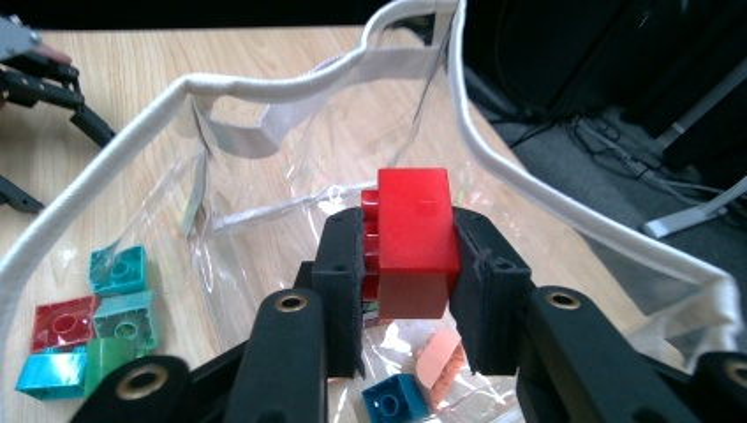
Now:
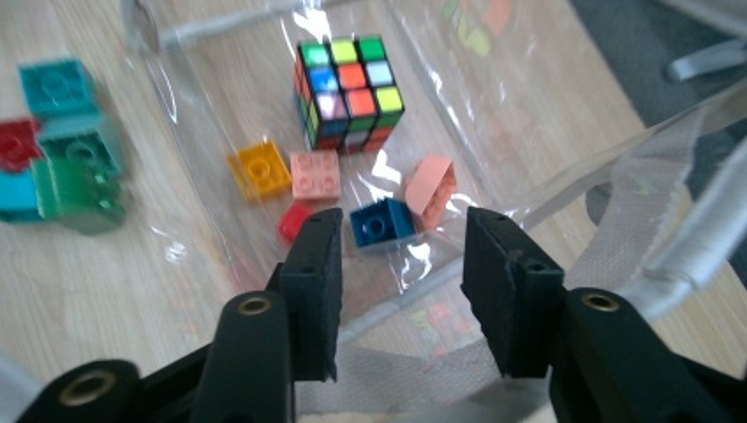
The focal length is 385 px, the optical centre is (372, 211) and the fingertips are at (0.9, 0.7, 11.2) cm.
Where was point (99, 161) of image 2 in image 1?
[140, 335]
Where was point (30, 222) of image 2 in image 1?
[63, 400]
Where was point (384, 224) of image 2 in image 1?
[398, 402]
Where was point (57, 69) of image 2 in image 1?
[122, 255]
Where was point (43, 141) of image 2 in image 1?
[97, 318]
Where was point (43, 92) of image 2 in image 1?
[106, 274]
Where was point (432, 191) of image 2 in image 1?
[442, 365]
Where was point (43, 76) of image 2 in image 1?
[109, 261]
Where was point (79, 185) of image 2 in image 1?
[123, 362]
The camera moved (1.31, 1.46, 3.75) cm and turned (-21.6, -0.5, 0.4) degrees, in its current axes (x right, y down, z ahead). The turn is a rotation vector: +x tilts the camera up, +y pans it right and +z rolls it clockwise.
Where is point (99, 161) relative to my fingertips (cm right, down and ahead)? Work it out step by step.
Match in image 1: (140, 335)
Lens distortion: small
With the camera's turn undone = (140, 335) rotated by (21.6, 0.5, -0.4) degrees = (156, 187)
Parallax in x = 156 − 99 = 57 px
Pixels from centre = 156 − 372 = -216 px
Depth = (focal length × move right − pixels from centre × move ahead) ÷ parallax = (385 × 1.31 − (-216) × 3.75) ÷ 57 = (504.35 − (-810)) ÷ 57 = 1314.35 ÷ 57 = 23.1 cm
Right of the camera ≈ -16.6 cm
Down from the camera ≈ -3.0 cm
From the fingertips = (right, down, depth) − fingertips = (-16.6, -3.0, 23.1) − (0.9, 0.7, 11.2) = (-17.5, -3.7, 11.9) cm
Between the fingers? no
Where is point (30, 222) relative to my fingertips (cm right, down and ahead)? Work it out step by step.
Match in image 1: (63, 400)
Lens distortion: small
With the camera's turn undone = (63, 400) rotated by (21.6, 0.5, -0.4) degrees = (100, 243)
Parallax in x = 100 − 30 = 70 px
Pixels from centre = 100 − 372 = -272 px
Depth = (focal length × move right − pixels from centre × move ahead) ÷ parallax = (385 × 1.31 − (-272) × 3.75) ÷ 70 = (504.35 − (-1020)) ÷ 70 = 1524.35 ÷ 70 = 21.8 cm
Right of the camera ≈ -19.6 cm
Down from the camera ≈ 0.7 cm
From the fingertips = (right, down, depth) − fingertips = (-19.6, 0.7, 21.8) − (0.9, 0.7, 11.2) = (-20.5, 0.0, 10.6) cm
Between the fingers? no
